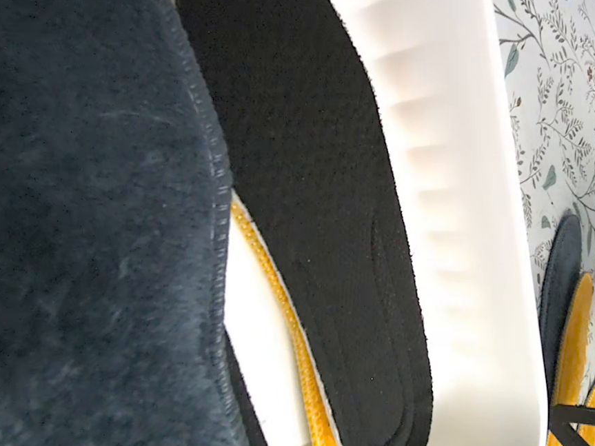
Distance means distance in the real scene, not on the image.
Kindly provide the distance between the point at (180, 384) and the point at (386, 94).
149mm

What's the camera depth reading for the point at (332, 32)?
189mm

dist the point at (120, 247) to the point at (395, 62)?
142mm

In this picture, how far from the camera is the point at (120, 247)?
139mm

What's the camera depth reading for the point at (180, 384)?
148mm

